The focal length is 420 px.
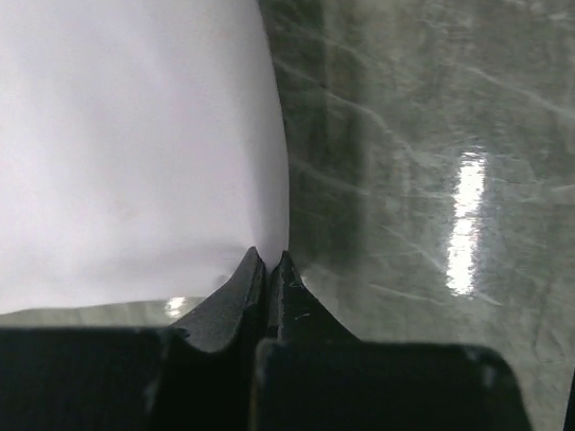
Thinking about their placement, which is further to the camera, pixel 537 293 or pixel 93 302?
pixel 93 302

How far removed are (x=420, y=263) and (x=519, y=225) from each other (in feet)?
0.124

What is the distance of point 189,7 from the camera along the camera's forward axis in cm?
14.7

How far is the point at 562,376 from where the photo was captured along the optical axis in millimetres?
160

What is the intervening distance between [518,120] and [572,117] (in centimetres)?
1.7

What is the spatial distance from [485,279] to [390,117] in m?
0.071

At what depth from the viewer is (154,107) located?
0.160 meters

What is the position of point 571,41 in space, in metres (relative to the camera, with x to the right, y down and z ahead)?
(0.092, -0.057, 0.132)

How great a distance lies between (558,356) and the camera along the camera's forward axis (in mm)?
158

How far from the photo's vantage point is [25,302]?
0.659ft

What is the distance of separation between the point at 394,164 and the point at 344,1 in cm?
6.0

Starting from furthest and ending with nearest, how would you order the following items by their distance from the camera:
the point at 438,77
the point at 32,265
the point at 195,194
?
the point at 32,265
the point at 195,194
the point at 438,77

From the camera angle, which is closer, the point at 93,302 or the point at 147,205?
the point at 147,205

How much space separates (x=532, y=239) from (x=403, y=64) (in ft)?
0.259

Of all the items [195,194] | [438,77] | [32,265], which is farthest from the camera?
[32,265]

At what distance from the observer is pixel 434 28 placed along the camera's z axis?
13.9 cm

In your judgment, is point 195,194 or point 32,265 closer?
point 195,194

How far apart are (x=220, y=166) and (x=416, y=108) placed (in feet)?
0.251

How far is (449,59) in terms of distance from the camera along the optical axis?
141 mm

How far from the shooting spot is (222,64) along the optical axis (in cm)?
15.1

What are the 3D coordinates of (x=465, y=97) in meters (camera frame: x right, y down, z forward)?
(0.062, -0.041, 0.143)

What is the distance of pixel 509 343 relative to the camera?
16.1 cm

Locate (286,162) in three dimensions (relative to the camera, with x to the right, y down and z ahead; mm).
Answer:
(0, -21, 162)
